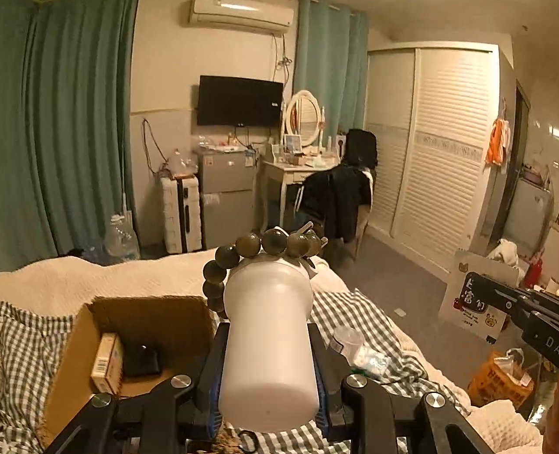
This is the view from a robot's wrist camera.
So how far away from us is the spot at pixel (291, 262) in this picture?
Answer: 0.12 m
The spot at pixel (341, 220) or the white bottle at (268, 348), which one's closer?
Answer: the white bottle at (268, 348)
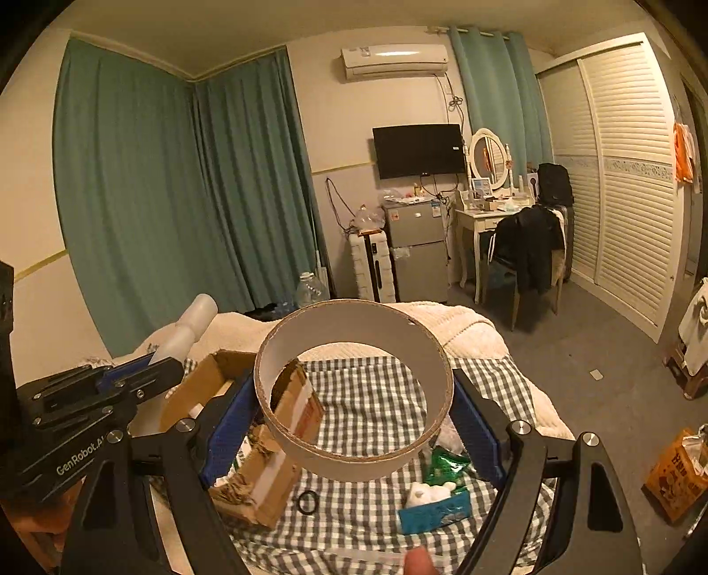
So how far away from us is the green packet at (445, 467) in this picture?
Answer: 0.33 m
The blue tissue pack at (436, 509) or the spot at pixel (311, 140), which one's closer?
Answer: the blue tissue pack at (436, 509)
